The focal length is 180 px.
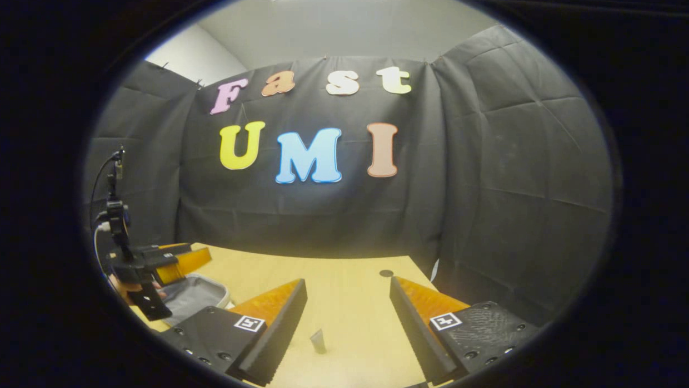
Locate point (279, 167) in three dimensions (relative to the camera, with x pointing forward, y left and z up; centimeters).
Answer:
(83.6, 32.6, 15.2)

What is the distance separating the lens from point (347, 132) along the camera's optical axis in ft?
2.707

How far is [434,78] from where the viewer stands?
0.773 metres

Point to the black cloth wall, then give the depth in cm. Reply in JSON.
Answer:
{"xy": [325, 216], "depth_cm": 83.8}

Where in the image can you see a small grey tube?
(318, 341)

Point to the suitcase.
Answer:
(199,291)

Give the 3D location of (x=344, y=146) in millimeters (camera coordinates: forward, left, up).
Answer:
(827, -1, 258)

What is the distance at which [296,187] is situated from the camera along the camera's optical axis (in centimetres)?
83.7

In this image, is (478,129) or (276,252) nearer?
(478,129)

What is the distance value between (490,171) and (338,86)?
894 mm

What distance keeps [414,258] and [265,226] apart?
0.803 meters

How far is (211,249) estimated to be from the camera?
0.670 meters

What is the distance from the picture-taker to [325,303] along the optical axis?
0.422 meters

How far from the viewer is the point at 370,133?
82.3cm

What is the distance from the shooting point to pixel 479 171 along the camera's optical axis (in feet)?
1.968

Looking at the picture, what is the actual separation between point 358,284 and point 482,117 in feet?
3.081

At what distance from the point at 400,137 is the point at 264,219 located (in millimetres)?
836

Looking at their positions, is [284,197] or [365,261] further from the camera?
[284,197]

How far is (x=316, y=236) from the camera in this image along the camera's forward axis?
84.1 centimetres
